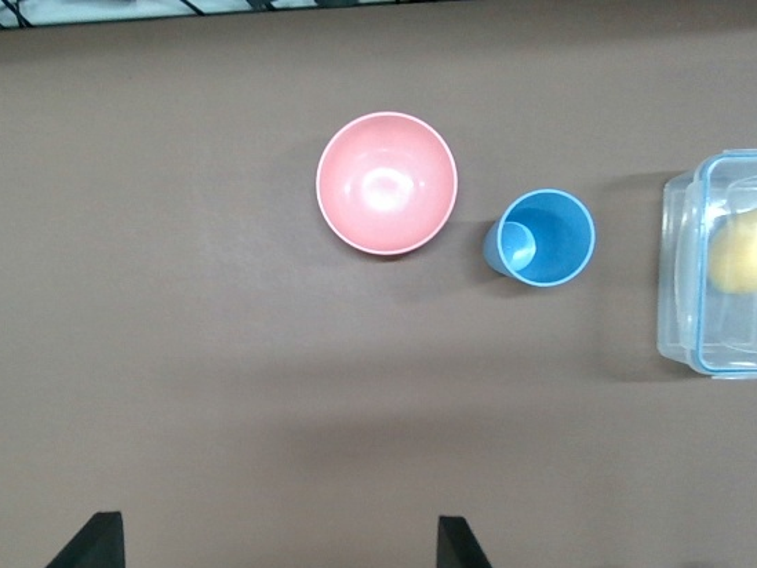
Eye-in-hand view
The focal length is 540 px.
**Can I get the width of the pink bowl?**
Best guess: 13.7 centimeters.

